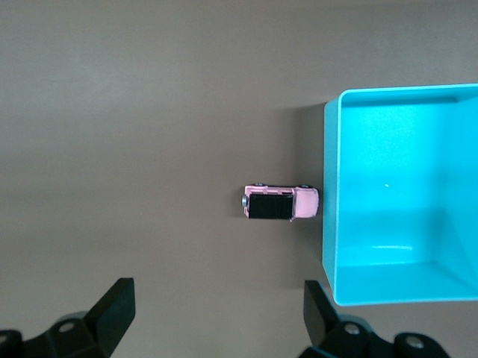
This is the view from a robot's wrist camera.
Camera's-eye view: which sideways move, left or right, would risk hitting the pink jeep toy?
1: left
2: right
2
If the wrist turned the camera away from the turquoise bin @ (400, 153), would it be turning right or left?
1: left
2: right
1
